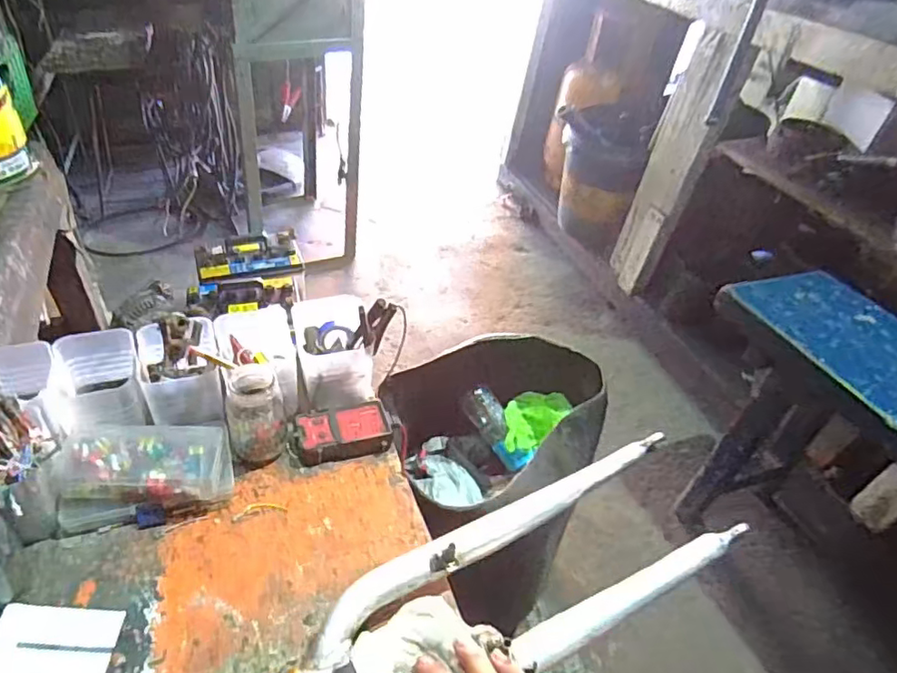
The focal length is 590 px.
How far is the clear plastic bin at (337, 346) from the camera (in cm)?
74.6
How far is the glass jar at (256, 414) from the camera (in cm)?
65.3
